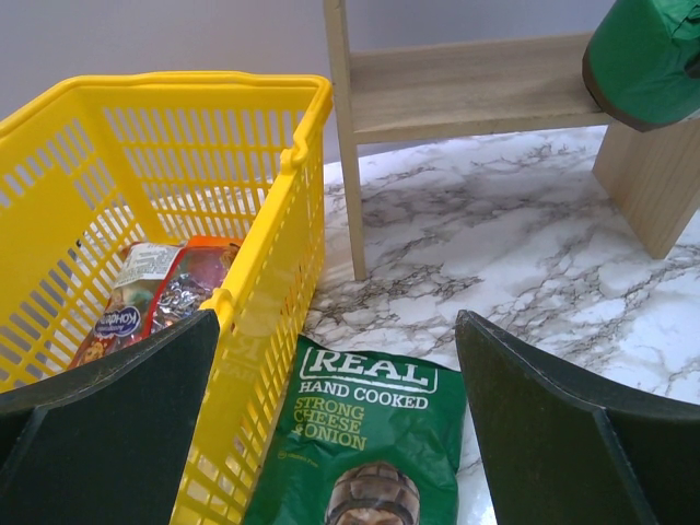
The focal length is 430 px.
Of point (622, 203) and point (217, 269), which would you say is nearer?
point (217, 269)

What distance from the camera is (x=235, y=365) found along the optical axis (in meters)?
0.298

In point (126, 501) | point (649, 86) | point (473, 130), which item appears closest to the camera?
point (126, 501)

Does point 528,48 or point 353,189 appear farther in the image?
point 528,48

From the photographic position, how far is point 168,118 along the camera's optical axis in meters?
0.493

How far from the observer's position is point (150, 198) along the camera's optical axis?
22.83 inches

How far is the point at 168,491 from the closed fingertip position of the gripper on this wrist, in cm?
6.9

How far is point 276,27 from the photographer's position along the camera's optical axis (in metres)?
0.585

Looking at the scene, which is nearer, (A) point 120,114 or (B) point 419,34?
(A) point 120,114

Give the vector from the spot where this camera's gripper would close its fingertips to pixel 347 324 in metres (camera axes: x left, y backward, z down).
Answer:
(0.000, -0.368, 0.049)

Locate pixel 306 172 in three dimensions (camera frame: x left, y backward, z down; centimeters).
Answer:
(4.5, -41.7, -9.3)

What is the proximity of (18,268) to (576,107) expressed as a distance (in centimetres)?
56.8

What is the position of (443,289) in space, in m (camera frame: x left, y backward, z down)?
(-0.114, -0.542, 0.027)

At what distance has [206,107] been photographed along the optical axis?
471 millimetres

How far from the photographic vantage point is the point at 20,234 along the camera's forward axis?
425 mm

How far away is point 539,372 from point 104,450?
9.0 cm

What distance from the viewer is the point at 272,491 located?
34.6 cm

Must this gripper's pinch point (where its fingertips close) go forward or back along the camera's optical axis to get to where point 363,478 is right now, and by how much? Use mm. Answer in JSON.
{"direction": "forward", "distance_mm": 205}

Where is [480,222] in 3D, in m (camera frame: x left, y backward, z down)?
(-0.185, -0.619, -0.065)

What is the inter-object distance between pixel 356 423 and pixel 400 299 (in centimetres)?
18.7

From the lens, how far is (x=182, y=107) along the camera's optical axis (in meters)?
0.477

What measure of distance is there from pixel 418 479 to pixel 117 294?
0.380 m

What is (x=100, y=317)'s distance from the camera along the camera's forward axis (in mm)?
515

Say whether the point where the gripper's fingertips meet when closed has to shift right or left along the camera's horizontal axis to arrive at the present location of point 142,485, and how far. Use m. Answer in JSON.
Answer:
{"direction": "left", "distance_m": 0.043}

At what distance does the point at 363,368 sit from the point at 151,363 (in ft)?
1.099

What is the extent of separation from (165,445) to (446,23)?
68.0 centimetres

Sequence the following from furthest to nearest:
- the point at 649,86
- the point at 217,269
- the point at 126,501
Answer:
the point at 217,269 > the point at 649,86 > the point at 126,501
